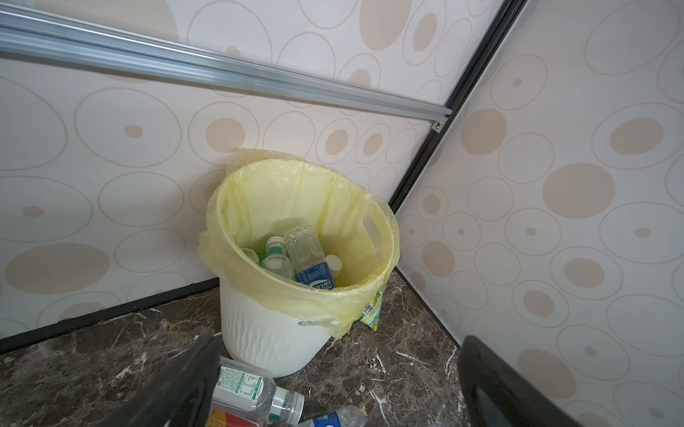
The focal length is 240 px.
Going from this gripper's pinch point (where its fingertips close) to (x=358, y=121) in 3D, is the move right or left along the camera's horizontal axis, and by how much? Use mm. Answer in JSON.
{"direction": "right", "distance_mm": 42}

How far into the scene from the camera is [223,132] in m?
0.372

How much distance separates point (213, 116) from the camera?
34.8cm

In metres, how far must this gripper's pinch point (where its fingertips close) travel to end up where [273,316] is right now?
0.225

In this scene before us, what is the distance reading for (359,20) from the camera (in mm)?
372

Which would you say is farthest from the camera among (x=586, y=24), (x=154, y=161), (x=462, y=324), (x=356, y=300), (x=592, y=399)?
(x=462, y=324)

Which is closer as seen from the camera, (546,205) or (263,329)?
(263,329)

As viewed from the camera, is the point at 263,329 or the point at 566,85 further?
the point at 566,85

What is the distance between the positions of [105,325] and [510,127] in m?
0.894

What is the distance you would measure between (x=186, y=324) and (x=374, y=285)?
39.2 centimetres

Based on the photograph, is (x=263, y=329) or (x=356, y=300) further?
(x=263, y=329)

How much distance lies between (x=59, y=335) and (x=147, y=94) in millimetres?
411

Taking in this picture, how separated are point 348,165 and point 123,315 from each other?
52.6 centimetres

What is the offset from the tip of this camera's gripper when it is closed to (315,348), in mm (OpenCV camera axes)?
(-38, 158, 301)

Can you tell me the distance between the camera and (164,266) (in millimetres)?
476

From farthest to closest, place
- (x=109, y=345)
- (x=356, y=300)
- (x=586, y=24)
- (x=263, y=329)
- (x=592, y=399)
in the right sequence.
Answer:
(x=592, y=399)
(x=586, y=24)
(x=109, y=345)
(x=263, y=329)
(x=356, y=300)

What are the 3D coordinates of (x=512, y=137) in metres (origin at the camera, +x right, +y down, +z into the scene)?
(0.401, -0.163, 0.552)

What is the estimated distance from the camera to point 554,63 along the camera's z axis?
483 mm

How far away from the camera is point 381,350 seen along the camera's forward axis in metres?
0.558

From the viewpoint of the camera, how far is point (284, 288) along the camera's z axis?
0.252m

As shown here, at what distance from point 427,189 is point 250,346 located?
60.6 cm

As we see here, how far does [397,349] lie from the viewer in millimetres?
575

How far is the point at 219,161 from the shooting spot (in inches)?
15.76

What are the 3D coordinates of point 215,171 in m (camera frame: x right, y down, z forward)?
(-0.211, -0.066, 0.408)

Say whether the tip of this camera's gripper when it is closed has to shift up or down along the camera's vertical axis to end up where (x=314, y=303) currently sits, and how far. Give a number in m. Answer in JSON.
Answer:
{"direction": "down", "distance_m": 0.042}

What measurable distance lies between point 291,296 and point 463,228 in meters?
0.570

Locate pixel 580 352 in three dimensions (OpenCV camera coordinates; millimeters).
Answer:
(514, 277, 507)
